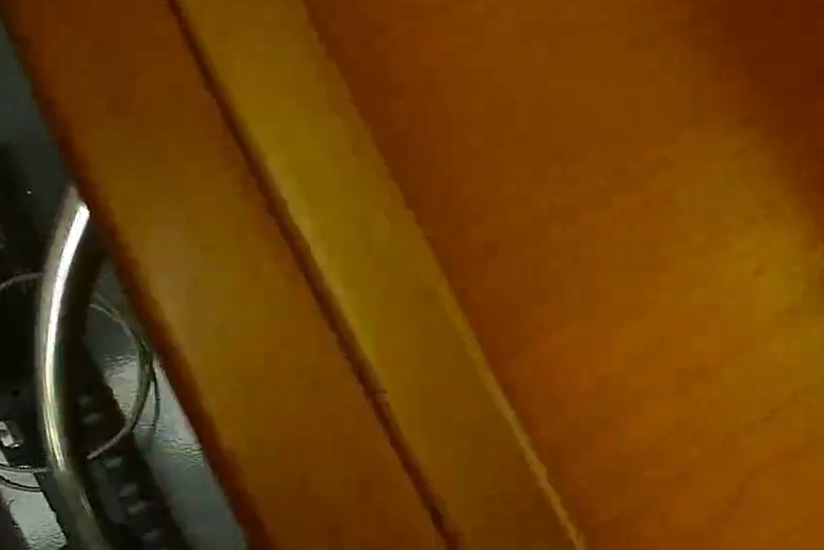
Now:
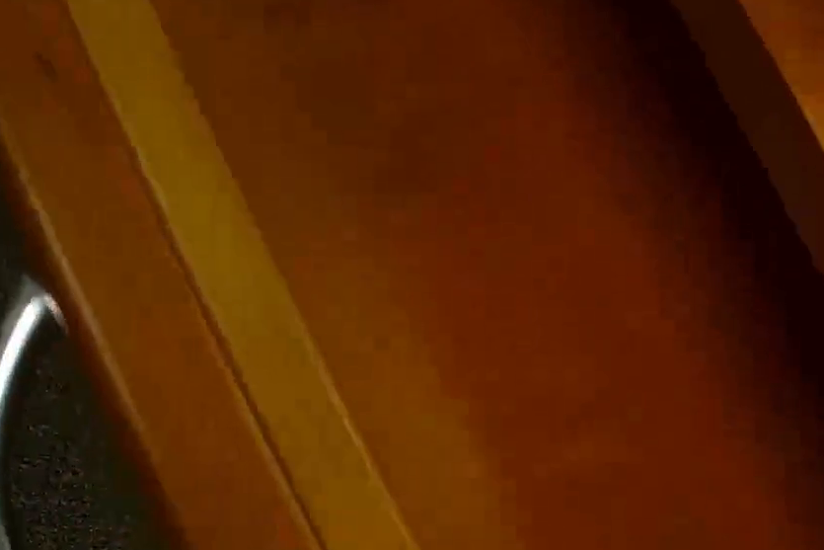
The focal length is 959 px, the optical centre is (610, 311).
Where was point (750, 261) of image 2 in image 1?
out of view
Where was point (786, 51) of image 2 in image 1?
out of view
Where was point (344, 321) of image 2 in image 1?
[693, 99]
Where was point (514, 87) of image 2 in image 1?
out of view
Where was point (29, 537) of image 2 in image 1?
hidden
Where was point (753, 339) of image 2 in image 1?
out of view
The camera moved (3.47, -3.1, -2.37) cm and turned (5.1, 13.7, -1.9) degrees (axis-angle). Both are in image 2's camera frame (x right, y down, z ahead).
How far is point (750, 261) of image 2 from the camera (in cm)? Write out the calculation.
Same point in image 1: out of view, so can't triangulate
Depth by eye ≈ 30.0 cm
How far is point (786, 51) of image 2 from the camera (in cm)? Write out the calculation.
Same point in image 1: out of view, so can't triangulate
Depth by eye ≈ 18.9 cm
